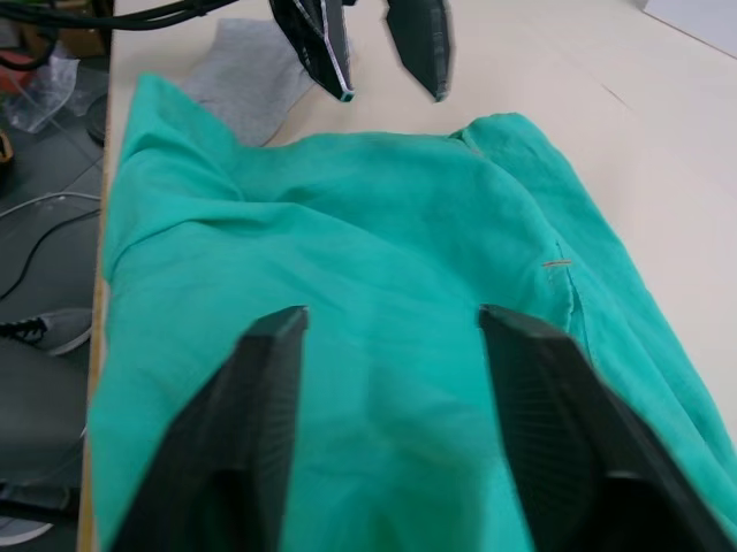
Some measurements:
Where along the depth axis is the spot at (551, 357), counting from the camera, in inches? 2.8in
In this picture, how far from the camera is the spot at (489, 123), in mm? 253mm
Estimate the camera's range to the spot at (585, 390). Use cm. 6.5cm
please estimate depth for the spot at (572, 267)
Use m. 0.182m
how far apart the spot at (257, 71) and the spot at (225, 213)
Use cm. 21.3cm
